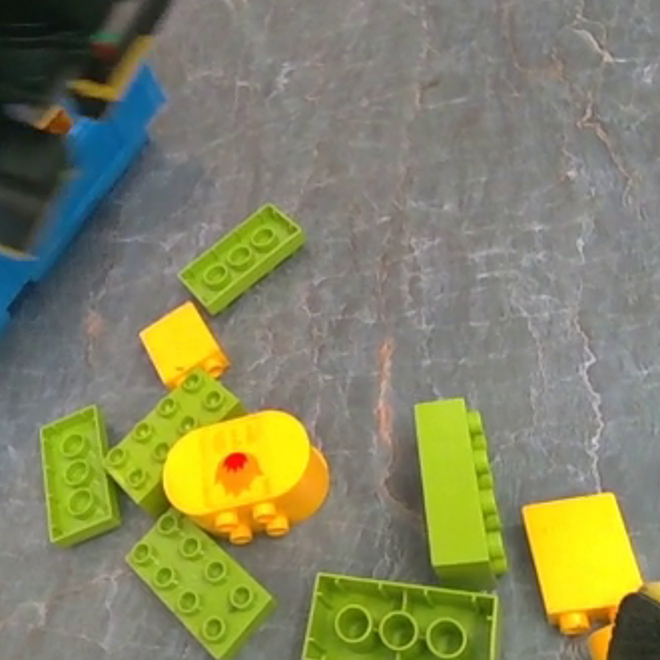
Q: Turn this picture through a full turn: is the studded green brick at (200,403) then on the left or right of it?
A: left
Q: Pushing the studded green brick at (200,403) rightward: does that bring it nearer the image centre?
A: yes
